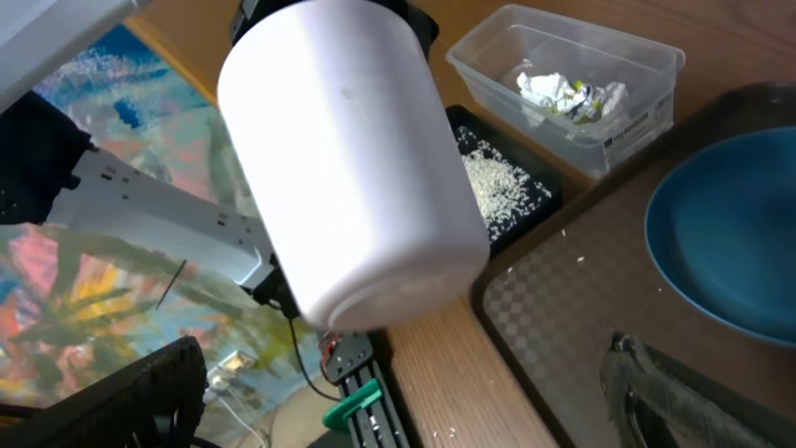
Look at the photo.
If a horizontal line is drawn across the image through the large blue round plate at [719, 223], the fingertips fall below it.
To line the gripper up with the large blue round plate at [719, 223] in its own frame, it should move 31 centimeters right and 9 centimeters down.
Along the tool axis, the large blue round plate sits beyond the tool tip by 28 centimeters.
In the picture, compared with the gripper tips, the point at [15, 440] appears lower.
